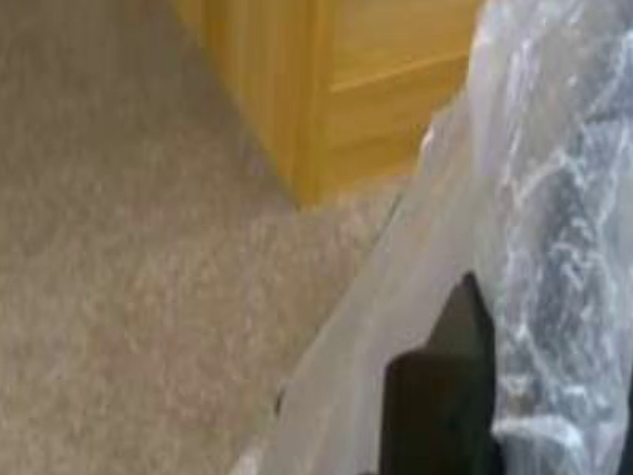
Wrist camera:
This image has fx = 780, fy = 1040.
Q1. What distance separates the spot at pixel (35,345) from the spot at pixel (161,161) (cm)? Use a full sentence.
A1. The estimated distance from the spot at pixel (161,161) to the spot at pixel (35,345) is 17.2 cm.

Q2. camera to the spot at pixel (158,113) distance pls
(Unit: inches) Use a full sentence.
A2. From the lens, the spot at pixel (158,113) is about 28.3 in away.

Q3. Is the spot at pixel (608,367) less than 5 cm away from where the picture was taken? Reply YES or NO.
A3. NO

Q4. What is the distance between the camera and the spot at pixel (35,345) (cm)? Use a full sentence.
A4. Relative to the camera, the spot at pixel (35,345) sits at a depth of 56.0 cm.

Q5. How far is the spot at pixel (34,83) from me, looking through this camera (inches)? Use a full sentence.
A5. The z-distance from the camera to the spot at pixel (34,83) is 28.5 in.

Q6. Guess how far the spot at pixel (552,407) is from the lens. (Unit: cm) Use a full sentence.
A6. The camera is separated from the spot at pixel (552,407) by 9.8 cm.

